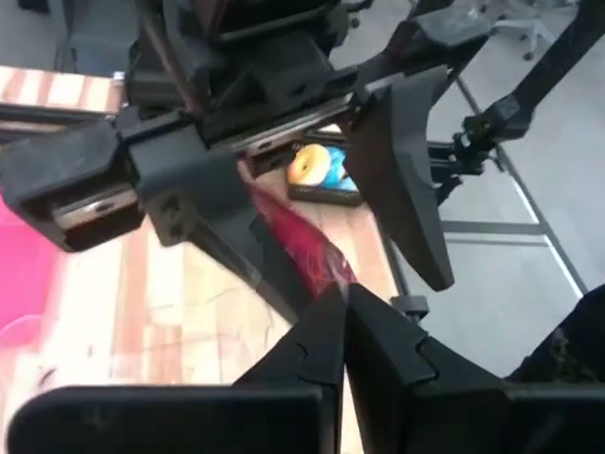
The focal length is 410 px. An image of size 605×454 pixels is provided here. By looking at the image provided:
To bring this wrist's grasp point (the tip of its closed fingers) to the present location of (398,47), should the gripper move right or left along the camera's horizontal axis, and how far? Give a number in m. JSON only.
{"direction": "right", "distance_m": 0.027}

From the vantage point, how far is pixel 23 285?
0.500 metres

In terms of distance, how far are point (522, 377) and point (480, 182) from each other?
1514 mm

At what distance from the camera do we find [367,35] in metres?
2.874

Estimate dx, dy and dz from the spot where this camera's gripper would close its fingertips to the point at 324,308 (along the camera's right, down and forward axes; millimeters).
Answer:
(-7, -3, -21)

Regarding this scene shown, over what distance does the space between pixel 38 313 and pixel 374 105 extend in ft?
1.627

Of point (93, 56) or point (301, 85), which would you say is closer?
point (301, 85)

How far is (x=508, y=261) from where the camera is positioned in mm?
1963

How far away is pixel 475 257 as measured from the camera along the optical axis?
1.923 metres

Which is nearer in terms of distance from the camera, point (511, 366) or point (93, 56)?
point (511, 366)

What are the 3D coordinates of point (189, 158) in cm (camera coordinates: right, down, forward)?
(-3.5, -2.1, 12.8)

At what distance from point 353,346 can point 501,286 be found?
199.4 cm

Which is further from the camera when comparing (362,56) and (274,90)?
(362,56)

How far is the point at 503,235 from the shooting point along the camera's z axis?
81.48 inches

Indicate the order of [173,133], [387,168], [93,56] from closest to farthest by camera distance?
[173,133] → [387,168] → [93,56]

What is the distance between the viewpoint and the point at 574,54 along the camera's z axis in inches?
22.14

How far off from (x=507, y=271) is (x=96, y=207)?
2.075m

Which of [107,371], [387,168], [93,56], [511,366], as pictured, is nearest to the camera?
[387,168]

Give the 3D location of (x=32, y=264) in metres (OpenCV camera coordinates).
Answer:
(-0.343, 0.047, 0.519)

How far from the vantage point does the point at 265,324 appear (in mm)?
548

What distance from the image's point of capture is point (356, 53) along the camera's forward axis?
2678 mm

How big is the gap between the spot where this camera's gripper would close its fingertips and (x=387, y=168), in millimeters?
71

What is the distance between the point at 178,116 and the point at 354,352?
0.094 meters

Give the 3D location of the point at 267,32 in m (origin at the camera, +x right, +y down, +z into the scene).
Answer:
(-0.012, -0.068, 0.142)

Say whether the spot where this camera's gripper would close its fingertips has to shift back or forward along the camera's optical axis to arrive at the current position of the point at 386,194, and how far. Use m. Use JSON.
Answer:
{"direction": "forward", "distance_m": 0.057}

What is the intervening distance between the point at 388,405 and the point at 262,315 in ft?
1.642

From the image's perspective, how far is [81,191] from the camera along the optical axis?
12.5 centimetres
